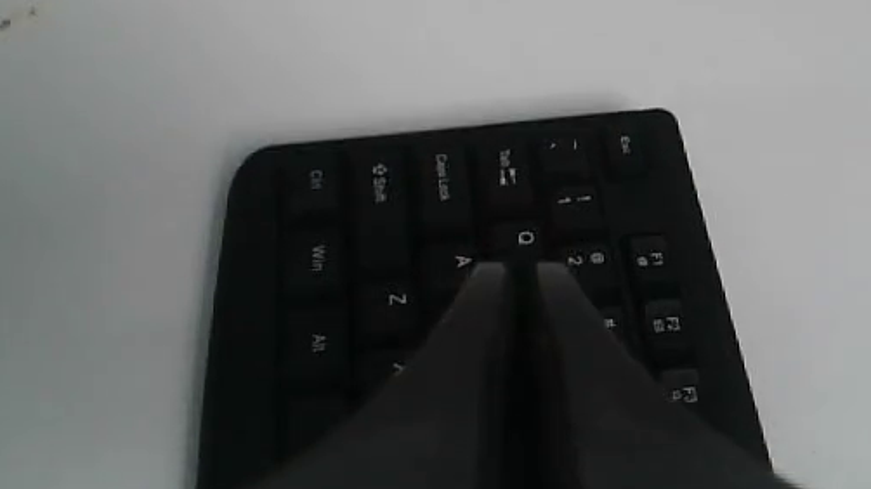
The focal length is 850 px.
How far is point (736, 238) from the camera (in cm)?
27.8
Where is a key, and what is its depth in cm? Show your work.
Position in the image: (314, 349)
Edge pixels: (314, 311), (314, 385)
Size in pixels = 385 - 311 = 74 px
Physical size ≈ 2.0 cm
Depth = focal length · physical size / size in pixels = 850 · 2.0 / 74 = 23.0 cm
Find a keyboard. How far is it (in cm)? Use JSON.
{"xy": [354, 236], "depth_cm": 24.6}
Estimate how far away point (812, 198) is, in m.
0.288
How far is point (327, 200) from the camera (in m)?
0.250
